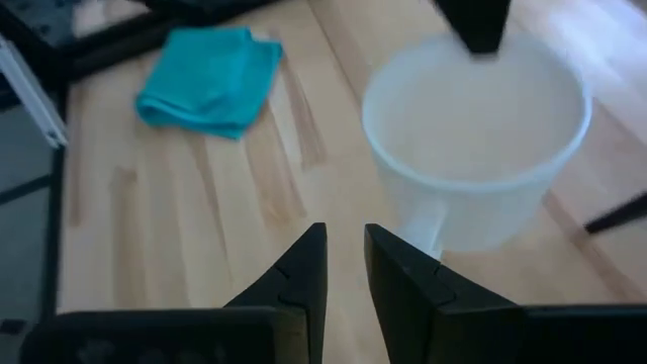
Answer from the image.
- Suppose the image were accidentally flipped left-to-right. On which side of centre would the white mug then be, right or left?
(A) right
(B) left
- B
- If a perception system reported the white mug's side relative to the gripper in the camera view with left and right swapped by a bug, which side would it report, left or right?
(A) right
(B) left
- B
